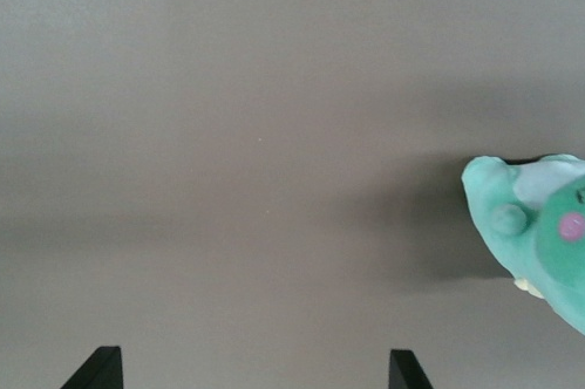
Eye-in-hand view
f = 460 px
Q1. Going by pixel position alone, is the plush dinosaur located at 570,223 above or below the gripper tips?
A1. above

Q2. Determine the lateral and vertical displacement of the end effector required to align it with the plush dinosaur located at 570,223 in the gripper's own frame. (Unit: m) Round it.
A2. right: 0.18 m; up: 0.03 m

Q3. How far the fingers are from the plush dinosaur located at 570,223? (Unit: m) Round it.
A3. approx. 0.21 m

